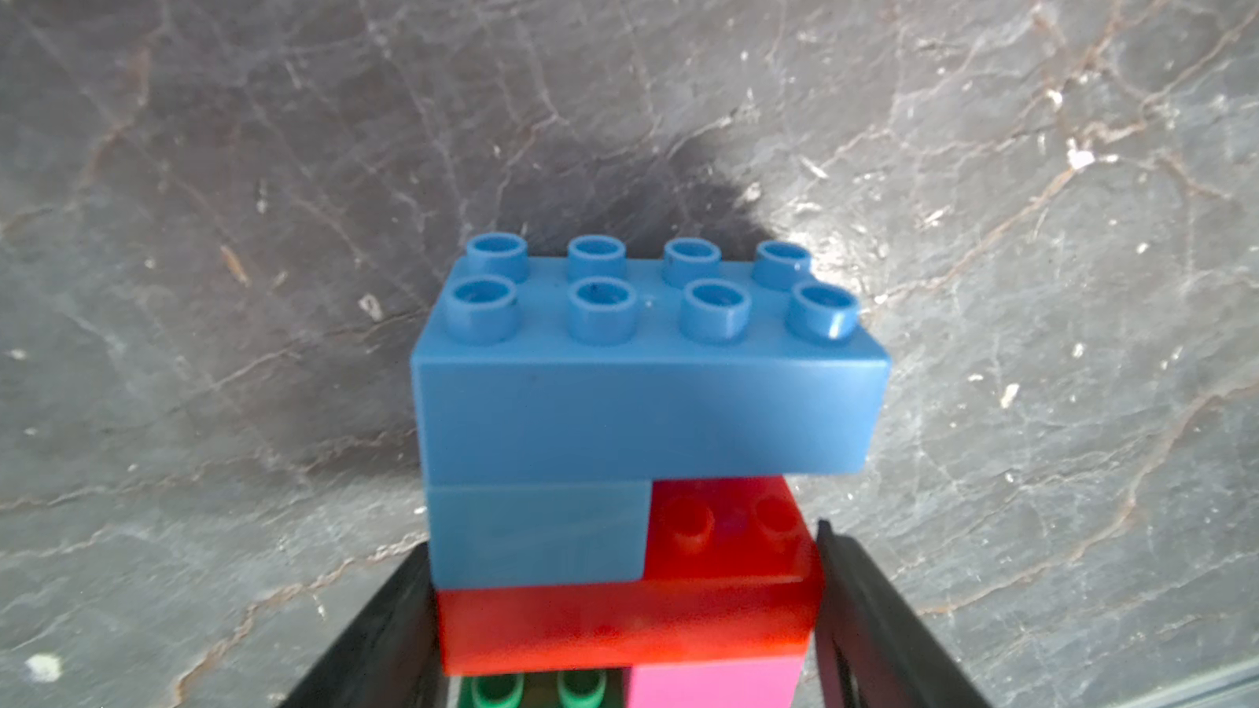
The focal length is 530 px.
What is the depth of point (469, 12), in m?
0.08
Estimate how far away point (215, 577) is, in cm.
10.8
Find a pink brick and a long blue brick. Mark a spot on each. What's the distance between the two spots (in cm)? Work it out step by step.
Pink brick: pixel (736, 693), depth ≈ 9.0 cm
Long blue brick: pixel (683, 401), depth ≈ 6.9 cm
Gap in the image plane ≈ 5.2 cm
Depth gap = 9.0 − 6.9 = 2.1 cm
Straight-line distance = √(gap in the image plane² + depth gap²) = √(5.2² + 2.1²) = 5.6 cm
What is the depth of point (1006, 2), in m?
0.09
